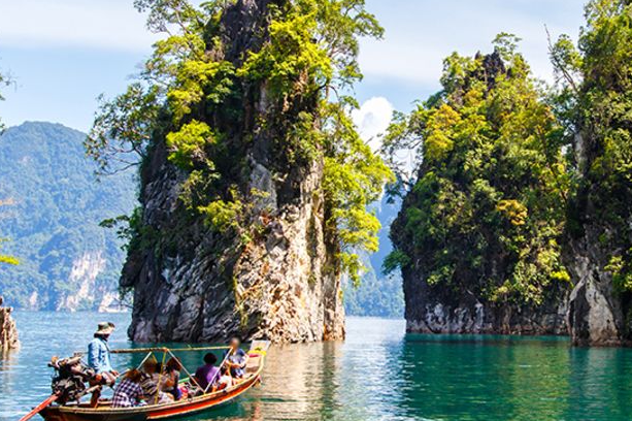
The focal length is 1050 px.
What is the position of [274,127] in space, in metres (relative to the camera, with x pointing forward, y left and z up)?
(65.46, 2.45, 5.07)

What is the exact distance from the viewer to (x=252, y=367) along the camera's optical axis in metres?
34.0

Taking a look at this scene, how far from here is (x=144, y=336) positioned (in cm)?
6997

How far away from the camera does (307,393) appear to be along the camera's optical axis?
33.3 meters

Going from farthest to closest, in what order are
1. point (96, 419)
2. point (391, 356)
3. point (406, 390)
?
point (391, 356)
point (406, 390)
point (96, 419)

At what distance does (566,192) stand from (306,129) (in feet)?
55.1

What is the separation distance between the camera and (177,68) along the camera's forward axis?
6955cm

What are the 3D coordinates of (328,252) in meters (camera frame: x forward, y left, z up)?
(76.49, -0.95, -3.03)

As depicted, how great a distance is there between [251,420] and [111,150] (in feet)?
169

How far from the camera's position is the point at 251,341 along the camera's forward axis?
208 feet

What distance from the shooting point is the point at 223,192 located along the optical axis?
2604 inches

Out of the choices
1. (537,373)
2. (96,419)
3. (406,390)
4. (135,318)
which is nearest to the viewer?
(96,419)

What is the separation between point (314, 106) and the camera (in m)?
66.4

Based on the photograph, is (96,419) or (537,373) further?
(537,373)

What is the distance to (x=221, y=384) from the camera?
27.7 m

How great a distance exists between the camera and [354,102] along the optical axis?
70881mm

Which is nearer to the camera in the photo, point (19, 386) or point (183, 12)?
point (19, 386)

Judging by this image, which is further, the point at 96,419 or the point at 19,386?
the point at 19,386

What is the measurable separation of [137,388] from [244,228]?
39377 millimetres

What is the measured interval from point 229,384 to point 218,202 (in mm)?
35742

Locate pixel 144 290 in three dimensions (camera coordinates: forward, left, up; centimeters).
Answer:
(7153, 1125, -533)

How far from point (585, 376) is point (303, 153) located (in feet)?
99.5

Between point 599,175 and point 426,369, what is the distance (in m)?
22.5
